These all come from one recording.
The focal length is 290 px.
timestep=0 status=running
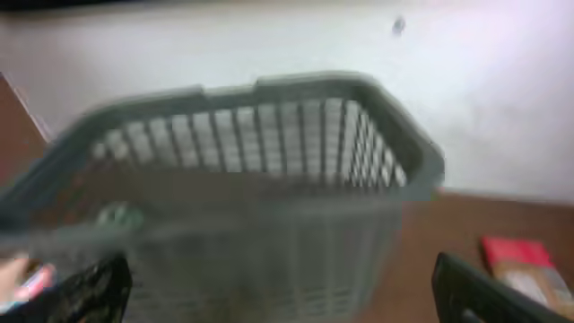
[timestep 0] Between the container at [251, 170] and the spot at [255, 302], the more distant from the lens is the container at [251, 170].
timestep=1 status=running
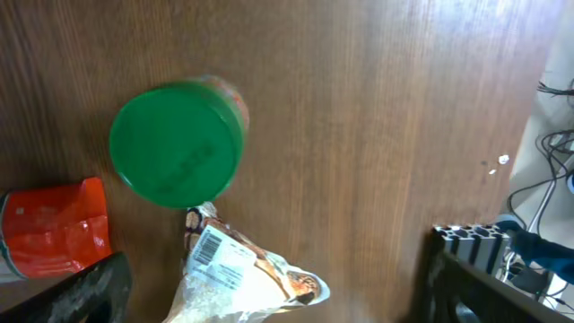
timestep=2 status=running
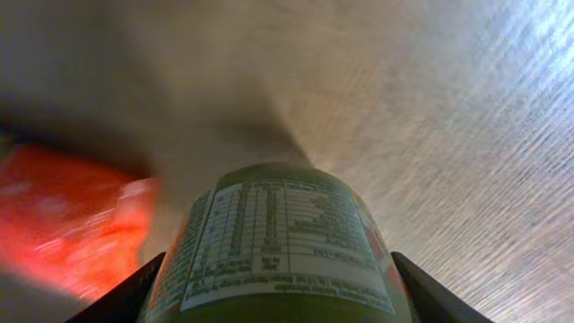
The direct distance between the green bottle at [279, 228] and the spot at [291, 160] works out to 0.062 m.
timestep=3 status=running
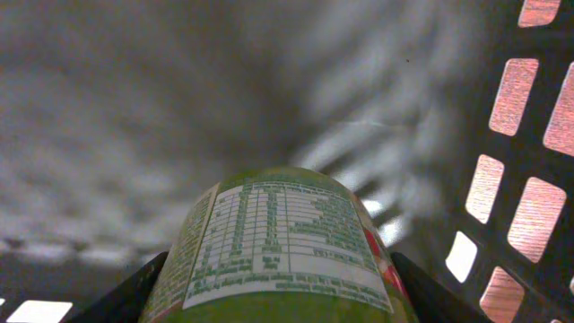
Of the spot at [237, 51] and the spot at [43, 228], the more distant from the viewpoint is the spot at [43, 228].
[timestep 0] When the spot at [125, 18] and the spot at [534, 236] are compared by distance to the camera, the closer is the spot at [534, 236].
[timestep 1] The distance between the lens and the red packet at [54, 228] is 0.224 m.
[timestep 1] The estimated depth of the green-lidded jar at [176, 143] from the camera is 0.150 m.
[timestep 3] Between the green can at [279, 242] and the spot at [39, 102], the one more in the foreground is the green can at [279, 242].
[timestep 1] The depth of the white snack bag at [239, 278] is 0.232 m.
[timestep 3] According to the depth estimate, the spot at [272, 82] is 0.129 m from the camera.
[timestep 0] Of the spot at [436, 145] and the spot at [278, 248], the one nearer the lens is the spot at [278, 248].
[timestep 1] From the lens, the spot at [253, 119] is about 0.231 m away.
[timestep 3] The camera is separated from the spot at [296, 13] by 0.119 m.
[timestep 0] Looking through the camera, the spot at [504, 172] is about 0.570 m away.
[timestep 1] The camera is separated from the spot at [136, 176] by 0.155 m.
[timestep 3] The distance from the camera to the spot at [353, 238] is 0.069 m.
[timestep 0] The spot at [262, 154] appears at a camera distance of 0.517 m.
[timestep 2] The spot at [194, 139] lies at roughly 0.130 m from the camera.
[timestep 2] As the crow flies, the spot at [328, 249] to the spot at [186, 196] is 0.106 m.
